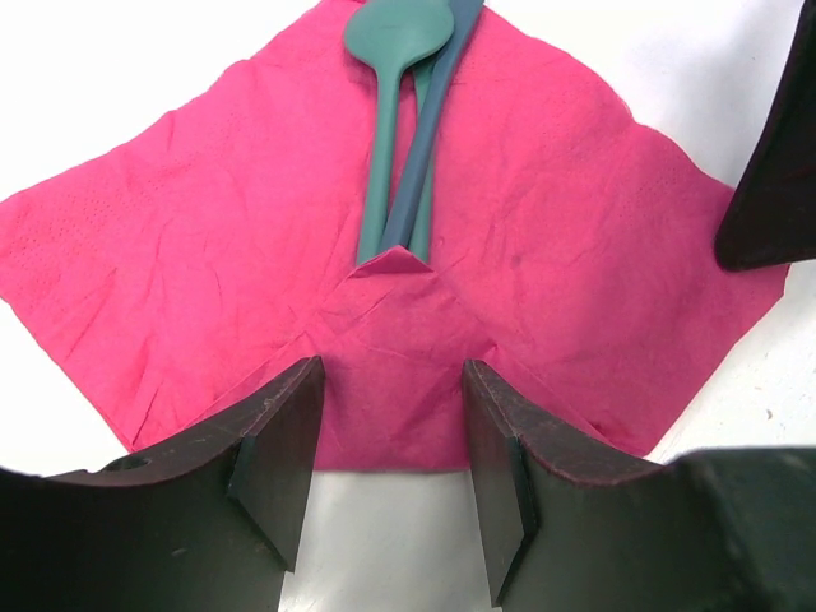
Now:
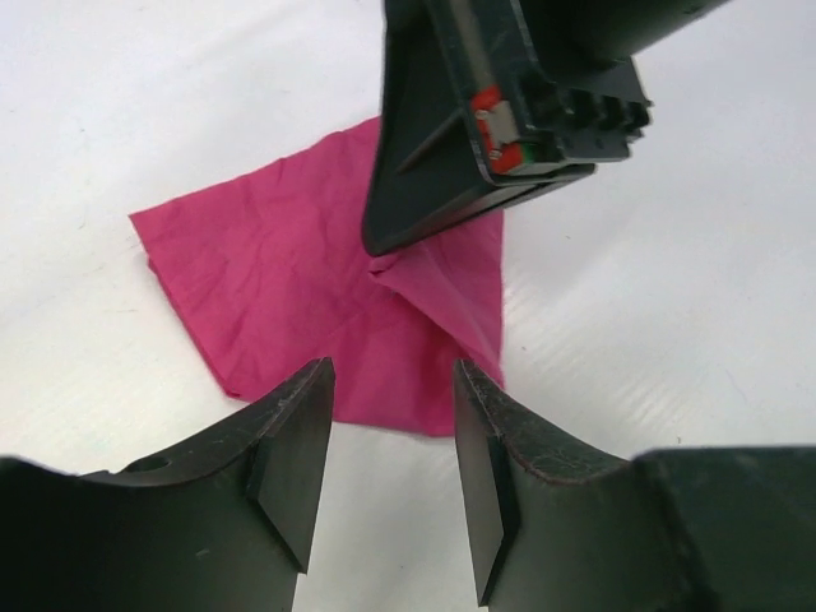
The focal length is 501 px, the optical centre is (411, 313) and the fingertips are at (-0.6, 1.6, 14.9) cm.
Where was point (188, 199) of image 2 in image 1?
[40, 190]
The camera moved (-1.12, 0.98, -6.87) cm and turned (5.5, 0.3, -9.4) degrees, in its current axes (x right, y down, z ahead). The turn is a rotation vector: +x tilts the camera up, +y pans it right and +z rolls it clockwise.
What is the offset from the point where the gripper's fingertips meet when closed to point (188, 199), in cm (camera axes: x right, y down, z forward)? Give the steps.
Same point in image 1: (40, 190)
Lens distortion: small
Without the rotation = (40, 190) rotated by (-5.5, -0.3, 9.4) degrees = (66, 182)
Shift in x = 66 - 188 = -122 px
Pixels from centre = 66 - 411 = -345 px
Depth = (focal length × move right - pixels from centre × move ahead) / shift = (501 × (-1.12) - (-345) × (-6.87)) / (-122) = (-561.12 - 2370.15) / (-122) = -2931.27 / (-122) = 24.0 cm
Right of the camera = (x - centre x) × depth / focal length = (188 - 411) × 24.0 / 501 = -10.7 cm
Down from the camera = (y - centre y) × depth / focal length = (199 - 313) × 24.0 / 501 = -5.5 cm
Offset = (right, down, depth) - fingertips = (-10.7, -5.5, 24.0) - (-0.6, 1.6, 14.9) = (-10.1, -7.1, 9.1) cm
Would the fingertips close on that exact spot? no
